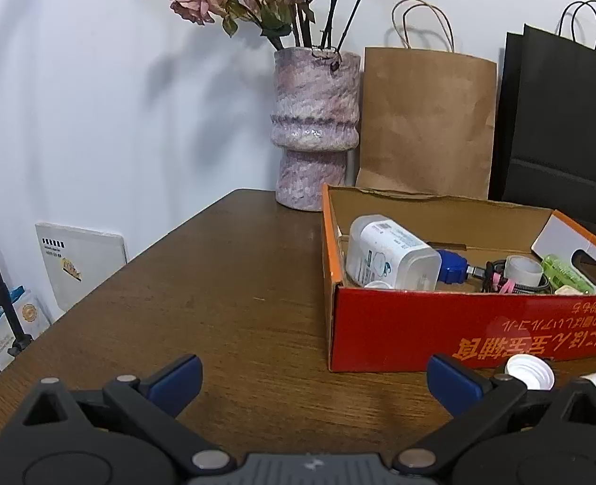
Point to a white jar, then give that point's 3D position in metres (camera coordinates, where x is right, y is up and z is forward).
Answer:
(391, 255), at (0.072, -0.009, 0.268)

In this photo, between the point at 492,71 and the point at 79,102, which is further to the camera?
the point at 79,102

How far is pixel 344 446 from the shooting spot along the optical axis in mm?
173

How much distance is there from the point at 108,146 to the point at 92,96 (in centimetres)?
13.7

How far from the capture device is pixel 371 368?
0.739ft

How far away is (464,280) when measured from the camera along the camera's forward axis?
1.141 ft

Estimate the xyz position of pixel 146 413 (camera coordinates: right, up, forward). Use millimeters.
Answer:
(-37, -40, 72)

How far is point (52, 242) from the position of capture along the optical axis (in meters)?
0.91

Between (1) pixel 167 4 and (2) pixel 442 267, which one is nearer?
(2) pixel 442 267

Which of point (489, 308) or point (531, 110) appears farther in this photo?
point (531, 110)

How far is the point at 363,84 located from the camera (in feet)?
1.70

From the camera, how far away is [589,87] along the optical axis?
1.090 feet

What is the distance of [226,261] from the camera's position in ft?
1.24

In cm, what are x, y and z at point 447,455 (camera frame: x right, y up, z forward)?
(2.9, -4.2, 5.6)

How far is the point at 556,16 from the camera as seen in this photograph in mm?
379

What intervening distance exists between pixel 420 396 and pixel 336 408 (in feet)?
0.19

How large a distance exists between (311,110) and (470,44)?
29.5 cm

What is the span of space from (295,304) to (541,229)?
0.37m
